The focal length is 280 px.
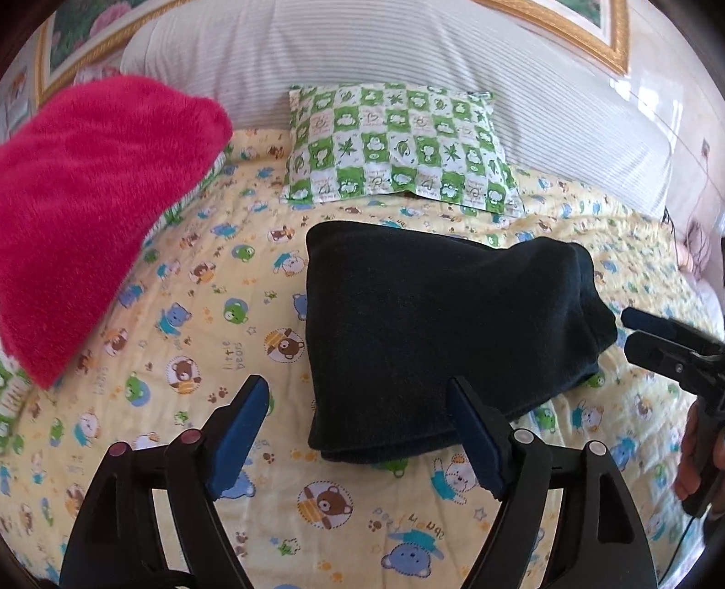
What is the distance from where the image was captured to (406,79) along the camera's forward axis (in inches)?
14.39

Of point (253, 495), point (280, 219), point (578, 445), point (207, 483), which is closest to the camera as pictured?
point (207, 483)

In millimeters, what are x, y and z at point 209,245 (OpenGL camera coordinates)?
(-172, 56, -282)

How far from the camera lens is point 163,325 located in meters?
0.202

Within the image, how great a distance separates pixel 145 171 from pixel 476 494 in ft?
1.371

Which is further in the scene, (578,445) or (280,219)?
(280,219)

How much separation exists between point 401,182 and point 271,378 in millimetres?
301

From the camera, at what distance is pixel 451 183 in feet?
1.187

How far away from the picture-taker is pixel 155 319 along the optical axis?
205mm

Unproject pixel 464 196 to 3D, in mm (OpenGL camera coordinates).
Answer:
(147, 142, -372)

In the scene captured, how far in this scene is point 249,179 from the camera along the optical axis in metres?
0.406

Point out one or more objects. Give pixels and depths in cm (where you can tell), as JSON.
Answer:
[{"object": "green-and-white checked pillow", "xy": [400, 147], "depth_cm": 34.1}, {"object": "bear-print yellow bedspread", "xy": [189, 316], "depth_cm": 21.4}, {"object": "striped white bolster", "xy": [362, 51]}, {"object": "black pants", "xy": [435, 334], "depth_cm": 14.6}, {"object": "fluffy pink blanket", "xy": [83, 189]}]

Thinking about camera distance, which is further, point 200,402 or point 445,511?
point 200,402

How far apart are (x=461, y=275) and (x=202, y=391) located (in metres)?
0.195

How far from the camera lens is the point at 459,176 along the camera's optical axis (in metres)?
0.356

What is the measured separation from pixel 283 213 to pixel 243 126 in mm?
258

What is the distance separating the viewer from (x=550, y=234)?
352mm

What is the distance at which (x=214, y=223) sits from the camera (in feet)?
1.032
